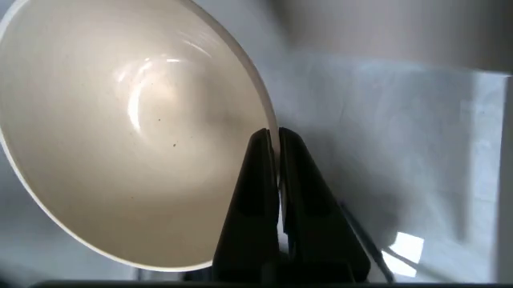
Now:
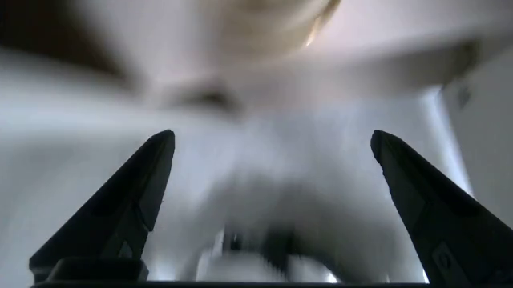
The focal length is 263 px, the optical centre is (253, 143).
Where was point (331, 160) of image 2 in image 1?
[364, 118]
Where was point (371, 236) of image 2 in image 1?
[376, 199]
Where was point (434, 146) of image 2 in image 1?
[473, 131]
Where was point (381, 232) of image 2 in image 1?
[388, 198]
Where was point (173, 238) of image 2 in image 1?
hidden
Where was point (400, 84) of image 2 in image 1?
[483, 54]
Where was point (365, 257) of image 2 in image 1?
[363, 216]
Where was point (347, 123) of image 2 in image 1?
[395, 84]
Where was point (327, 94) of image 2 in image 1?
[402, 42]
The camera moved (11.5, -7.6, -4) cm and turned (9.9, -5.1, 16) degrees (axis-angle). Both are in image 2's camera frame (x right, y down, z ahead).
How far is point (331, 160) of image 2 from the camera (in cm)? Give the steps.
Match in image 1: (364, 118)
Lens distortion: small
With the camera's turn undone = (364, 118) rotated by (-9.9, 5.1, -16) degrees = (386, 129)
Parallax in x = 386 − 331 = 55 px
Pixels from centre = 386 − 253 = 133 px
Depth = (focal length × move right − pixels from centre × move ahead) / parallax = (263 × 11.5 − 133 × (-4)) / 55 = (3024.5 − (-532)) / 55 = 3556.5 / 55 = 64.7 cm
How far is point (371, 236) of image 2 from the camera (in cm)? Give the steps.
Match in image 1: (376, 199)
Lens distortion: small
With the camera's turn undone = (376, 199) rotated by (-9.9, 5.1, -16) degrees = (430, 208)
Parallax in x = 430 − 371 = 59 px
Pixels from centre = 430 − 253 = 177 px
Depth = (focal length × move right − pixels from centre × move ahead) / parallax = (263 × 11.5 − 177 × (-4)) / 59 = (3024.5 − (-708)) / 59 = 3732.5 / 59 = 63.3 cm
